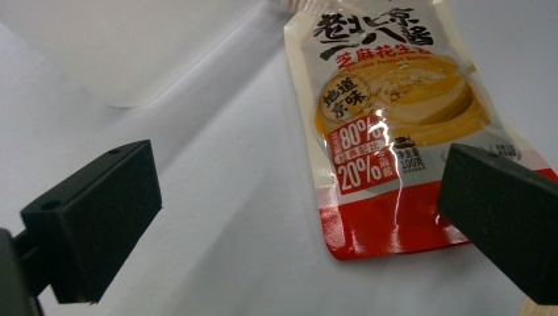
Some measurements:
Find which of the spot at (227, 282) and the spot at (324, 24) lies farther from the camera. the spot at (324, 24)
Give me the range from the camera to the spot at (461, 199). ~77 millimetres
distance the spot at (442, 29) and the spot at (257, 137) ~115 millimetres
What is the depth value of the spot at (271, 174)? ~137 millimetres
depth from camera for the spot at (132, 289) ~122 millimetres
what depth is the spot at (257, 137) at ~147 millimetres
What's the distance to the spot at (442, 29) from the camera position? ~151 millimetres
